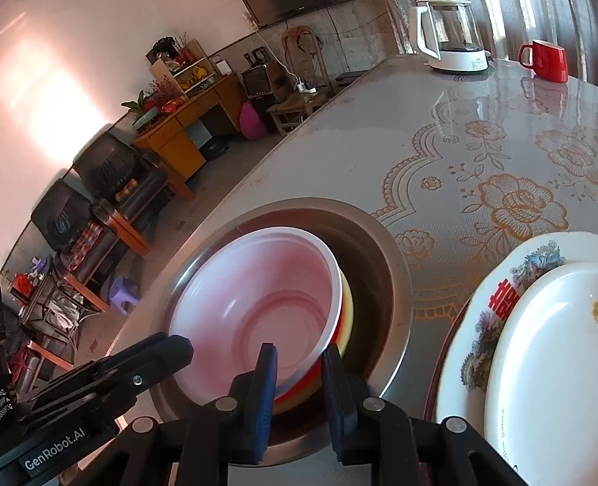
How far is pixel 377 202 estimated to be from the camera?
0.792ft

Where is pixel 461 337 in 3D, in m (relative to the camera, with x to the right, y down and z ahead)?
(0.075, 0.041, 0.105)

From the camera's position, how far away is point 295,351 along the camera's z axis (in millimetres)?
153

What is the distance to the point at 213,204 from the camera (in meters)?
2.10

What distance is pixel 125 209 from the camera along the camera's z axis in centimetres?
199.9

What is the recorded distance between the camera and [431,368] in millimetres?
135

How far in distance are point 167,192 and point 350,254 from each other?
2724 millimetres

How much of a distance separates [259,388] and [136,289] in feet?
7.07

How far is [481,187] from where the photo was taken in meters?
0.21

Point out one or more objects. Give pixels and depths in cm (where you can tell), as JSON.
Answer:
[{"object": "white kettle", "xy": [450, 34]}, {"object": "floral plate", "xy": [571, 368]}, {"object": "larger patterned plate", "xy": [513, 288], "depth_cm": 11.0}, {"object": "steel basin", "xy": [397, 288], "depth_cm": 12.2}, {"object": "pink bowl", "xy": [259, 306], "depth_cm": 18.0}, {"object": "red mug", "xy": [546, 60]}]

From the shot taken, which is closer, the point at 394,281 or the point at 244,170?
the point at 394,281

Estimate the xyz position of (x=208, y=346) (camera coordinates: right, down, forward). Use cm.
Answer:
(-5.8, 6.5, 16.0)

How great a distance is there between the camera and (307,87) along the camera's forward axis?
1909mm

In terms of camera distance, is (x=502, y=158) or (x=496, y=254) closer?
(x=496, y=254)

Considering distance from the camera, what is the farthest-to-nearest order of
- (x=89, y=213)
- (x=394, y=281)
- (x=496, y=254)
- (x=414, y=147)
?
(x=89, y=213), (x=414, y=147), (x=496, y=254), (x=394, y=281)

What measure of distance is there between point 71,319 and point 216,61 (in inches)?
114.40

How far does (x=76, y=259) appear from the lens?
67.57 inches

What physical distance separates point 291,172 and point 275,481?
12.48 inches
